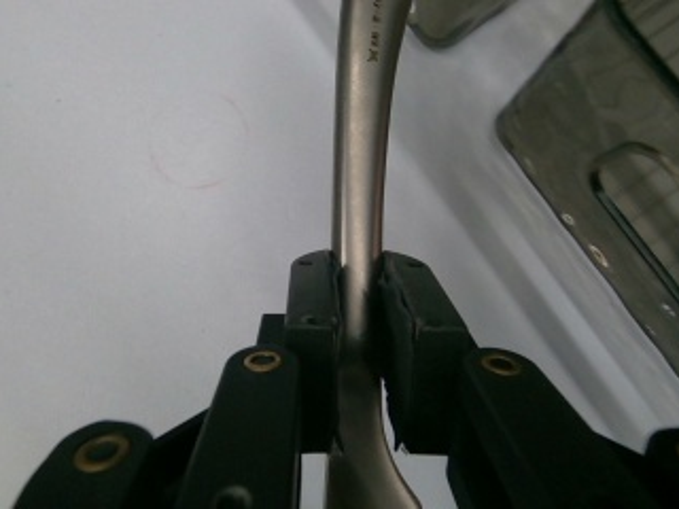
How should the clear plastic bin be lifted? Upright, with support on both sides.
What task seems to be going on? A gripper is holding a metal utensil, perhaps to pick it up or move it.
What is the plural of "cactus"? Cacti or cactuses
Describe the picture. Black gripper jaws hold a curved metal handle above a white surface, with see-through grey containers at the upper right.
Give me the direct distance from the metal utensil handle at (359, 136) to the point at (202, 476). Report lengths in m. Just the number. 0.060
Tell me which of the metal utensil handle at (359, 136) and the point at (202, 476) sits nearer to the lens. point at (202, 476)
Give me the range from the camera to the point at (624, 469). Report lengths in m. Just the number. 0.050
